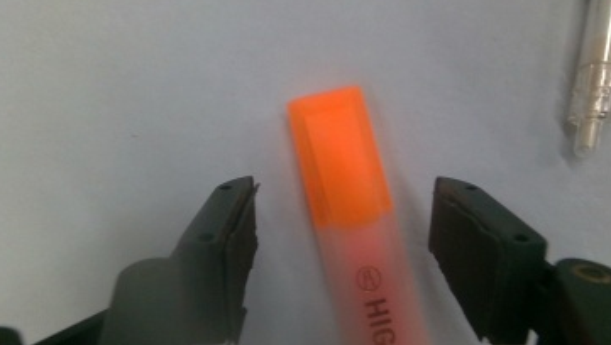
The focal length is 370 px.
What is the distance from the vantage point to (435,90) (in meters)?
0.12

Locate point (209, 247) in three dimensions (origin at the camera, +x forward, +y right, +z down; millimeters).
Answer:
(67, -17, 14)

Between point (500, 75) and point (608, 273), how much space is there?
0.262 feet

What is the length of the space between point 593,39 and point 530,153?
41 mm

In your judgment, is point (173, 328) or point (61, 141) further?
point (61, 141)

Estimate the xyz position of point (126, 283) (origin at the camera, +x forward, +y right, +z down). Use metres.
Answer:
(0.061, -0.030, 0.019)

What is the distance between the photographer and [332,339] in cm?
11.9

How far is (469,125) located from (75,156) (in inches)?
5.33

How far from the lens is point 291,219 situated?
12.2 cm

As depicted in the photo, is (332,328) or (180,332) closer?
(180,332)

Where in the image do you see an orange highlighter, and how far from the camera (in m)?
[342, 156], 0.108 m

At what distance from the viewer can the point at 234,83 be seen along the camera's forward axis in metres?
0.13

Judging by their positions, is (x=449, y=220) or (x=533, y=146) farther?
(x=533, y=146)

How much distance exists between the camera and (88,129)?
0.13m

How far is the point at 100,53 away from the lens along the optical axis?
0.13 metres

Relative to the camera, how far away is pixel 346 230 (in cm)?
10.6

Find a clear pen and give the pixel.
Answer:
(599, 61)

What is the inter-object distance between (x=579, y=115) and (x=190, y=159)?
12.8 cm

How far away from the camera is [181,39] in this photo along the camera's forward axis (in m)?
0.13
